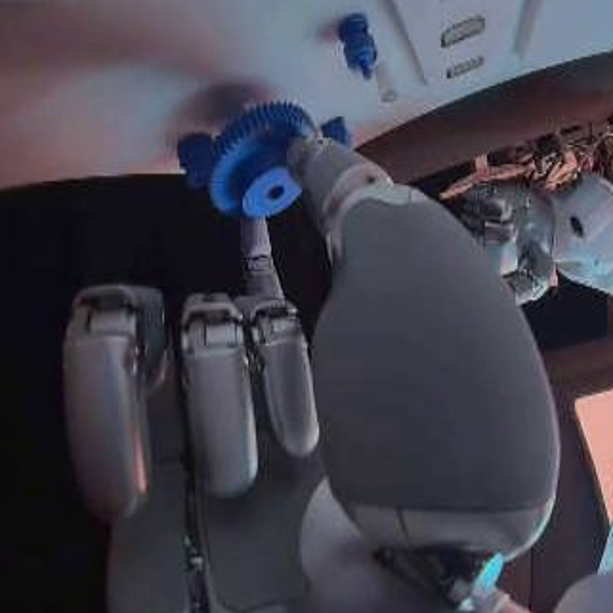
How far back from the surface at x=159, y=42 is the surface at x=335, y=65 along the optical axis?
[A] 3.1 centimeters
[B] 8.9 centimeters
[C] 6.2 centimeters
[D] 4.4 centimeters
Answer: D
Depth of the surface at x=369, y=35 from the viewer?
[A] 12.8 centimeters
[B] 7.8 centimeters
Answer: B
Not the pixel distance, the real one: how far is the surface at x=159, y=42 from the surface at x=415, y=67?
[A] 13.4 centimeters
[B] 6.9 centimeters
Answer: A
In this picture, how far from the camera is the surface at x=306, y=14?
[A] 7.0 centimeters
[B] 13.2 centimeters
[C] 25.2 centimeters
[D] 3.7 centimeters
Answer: A
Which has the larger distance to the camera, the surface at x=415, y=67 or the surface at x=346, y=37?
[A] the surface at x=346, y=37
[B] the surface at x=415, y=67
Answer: B
